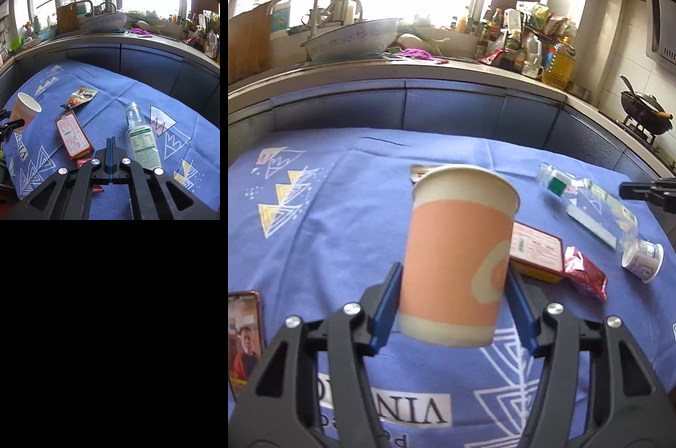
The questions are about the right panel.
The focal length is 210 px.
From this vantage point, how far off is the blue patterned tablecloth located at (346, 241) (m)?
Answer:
0.21 m
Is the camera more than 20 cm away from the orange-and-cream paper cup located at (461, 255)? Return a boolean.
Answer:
false
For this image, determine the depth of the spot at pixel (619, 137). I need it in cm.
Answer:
61 cm
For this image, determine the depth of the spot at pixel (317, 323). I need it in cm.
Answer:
7 cm
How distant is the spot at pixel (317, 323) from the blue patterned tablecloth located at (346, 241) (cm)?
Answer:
16 cm
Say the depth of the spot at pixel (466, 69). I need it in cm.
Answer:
52 cm
